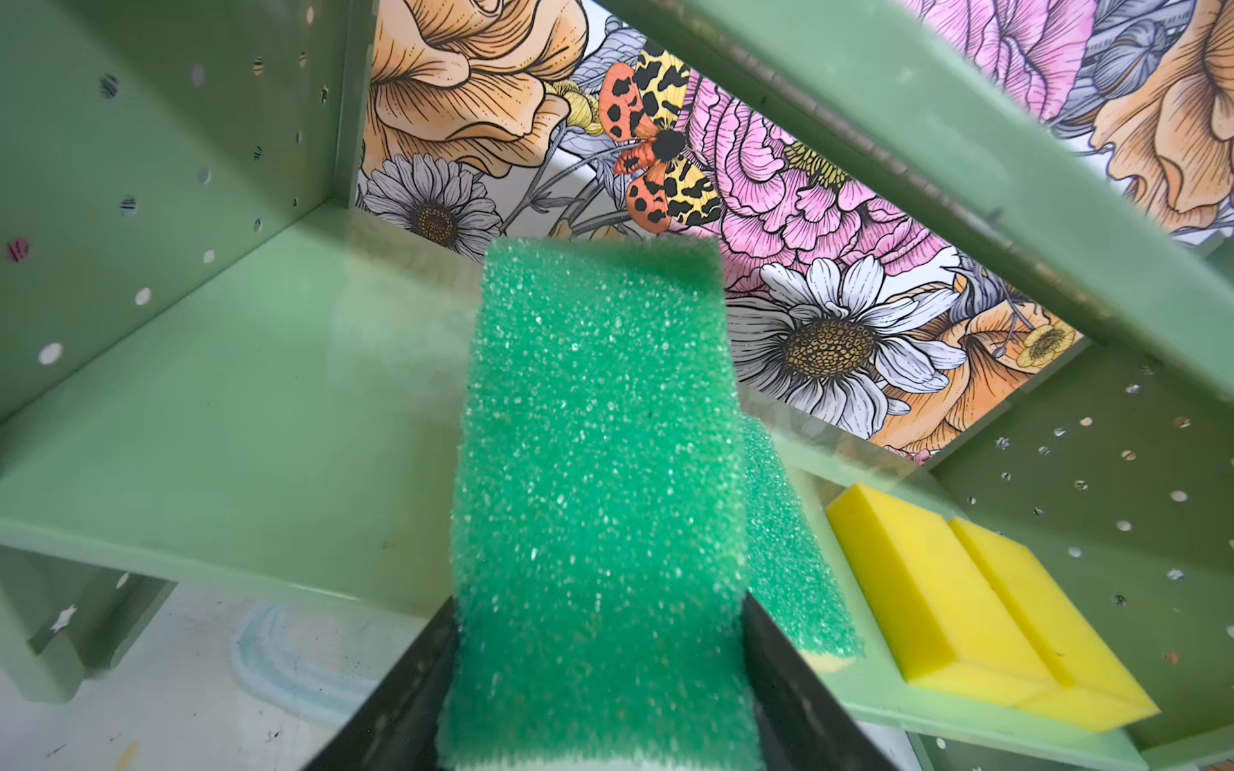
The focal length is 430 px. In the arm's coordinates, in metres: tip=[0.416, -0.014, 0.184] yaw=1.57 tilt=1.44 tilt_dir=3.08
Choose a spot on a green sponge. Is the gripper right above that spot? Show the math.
Green sponge: at (598, 531)
Spot straight below the gripper: (597, 622)
Error right in the picture ≈ -0.010 m
Error up in the picture ≈ 0.004 m
Picture right, in the arm's axes = (cos(yaw), sin(yaw)) = (cos(1.57), sin(1.57)) = (0.001, 1.000)
Picture up, in the arm's axes = (-sin(yaw), cos(yaw)) = (-1.000, 0.001)
Move = error right × picture right + error up × picture up = -0.010 × (0.001, 1.000) + 0.004 × (-1.000, 0.001) = (-0.004, -0.010) m
Goal = tip + move = (0.416, -0.014) + (-0.004, -0.010) = (0.412, -0.024) m
Length of the move = √((-0.004)² + (-0.010)²) = 0.011 m
Lined up (within 0.02 m)? 0.011 < 0.02, so yes
